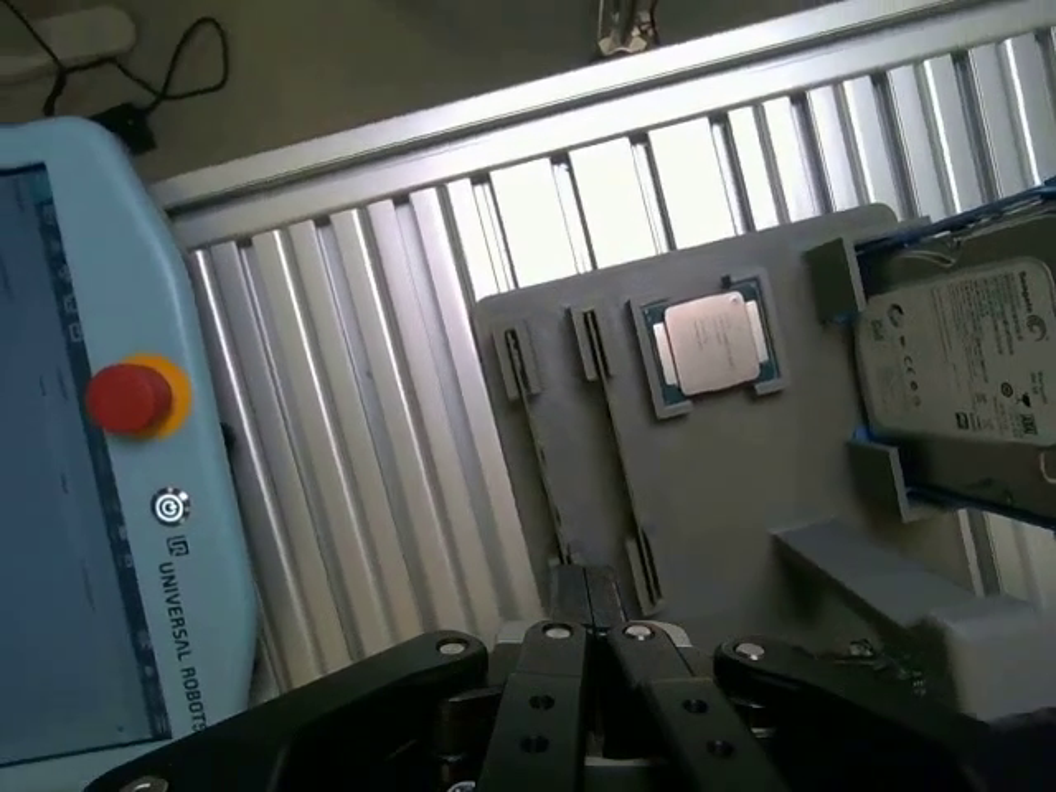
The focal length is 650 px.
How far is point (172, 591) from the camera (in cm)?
28.6
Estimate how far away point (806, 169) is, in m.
0.32
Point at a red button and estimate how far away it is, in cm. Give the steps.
Position in the image: (129, 396)
Opposite edges: (129, 363), (129, 433)
Size in the image = 433 - 363 = 70 px
Real size ≈ 2.8 cm
Depth = focal length × real size / size in the image = 650 × 2.8 / 70 = 26.0 cm
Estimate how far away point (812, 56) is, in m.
0.32
